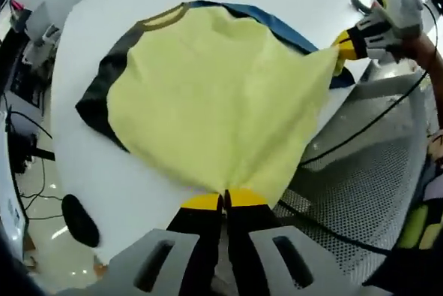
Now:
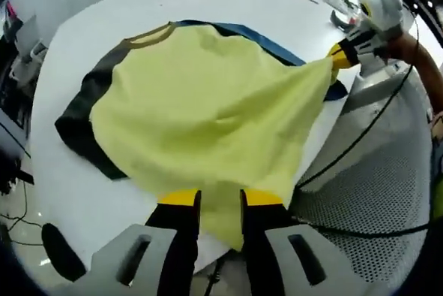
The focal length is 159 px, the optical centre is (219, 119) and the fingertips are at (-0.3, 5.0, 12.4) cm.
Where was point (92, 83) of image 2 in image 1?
[109, 66]
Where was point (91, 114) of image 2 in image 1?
[107, 96]
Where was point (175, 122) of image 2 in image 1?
[184, 106]
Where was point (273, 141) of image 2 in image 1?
[275, 129]
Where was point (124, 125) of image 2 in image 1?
[139, 107]
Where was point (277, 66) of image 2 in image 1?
[285, 52]
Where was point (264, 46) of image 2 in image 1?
[274, 30]
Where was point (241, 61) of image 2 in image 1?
[250, 45]
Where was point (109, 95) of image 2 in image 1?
[124, 78]
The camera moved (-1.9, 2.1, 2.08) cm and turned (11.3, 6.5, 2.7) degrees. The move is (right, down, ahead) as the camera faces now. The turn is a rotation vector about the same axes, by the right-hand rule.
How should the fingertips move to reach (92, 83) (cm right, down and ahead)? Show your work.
Match in image 1: (109, 66)
Lens distortion: too large to triangulate
Depth ≈ 19.4 cm
Right of the camera ≈ -20.9 cm
Down from the camera ≈ -6.0 cm
From the fingertips = (right, down, depth) - fingertips = (-20.9, -6.0, 19.4) - (-0.3, 5.0, 12.4) = (-20.6, -11.0, 7.0) cm
If I closed now, would that point be between the fingertips? no
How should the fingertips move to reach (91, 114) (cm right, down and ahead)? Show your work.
Match in image 1: (107, 96)
Lens distortion: too large to triangulate
Depth ≈ 16.3 cm
Right of the camera ≈ -17.4 cm
Down from the camera ≈ -0.7 cm
From the fingertips = (right, down, depth) - fingertips = (-17.4, -0.7, 16.3) - (-0.3, 5.0, 12.4) = (-17.1, -5.7, 3.9) cm
If I closed now, would that point be between the fingertips? no
